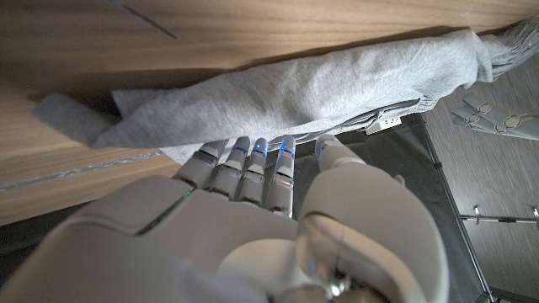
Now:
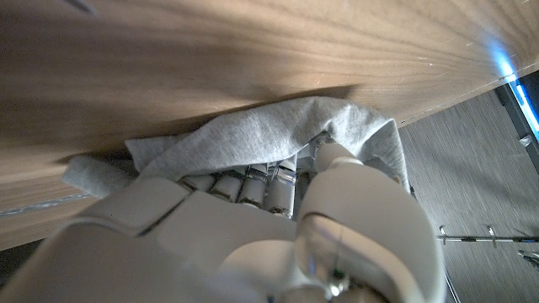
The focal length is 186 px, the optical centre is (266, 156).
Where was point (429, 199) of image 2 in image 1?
[462, 175]
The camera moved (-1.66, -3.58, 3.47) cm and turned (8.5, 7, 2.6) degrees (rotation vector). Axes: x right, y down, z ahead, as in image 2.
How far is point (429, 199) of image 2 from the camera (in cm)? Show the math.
Match in image 1: (462, 175)
Lens distortion: small
Without the rotation = (462, 175) rotated by (-8.5, -7, -2.6) degrees = (424, 192)
Parallax in y = 192 − 199 = -7 px, too small to triangulate
Estimated depth ≈ 163.2 cm
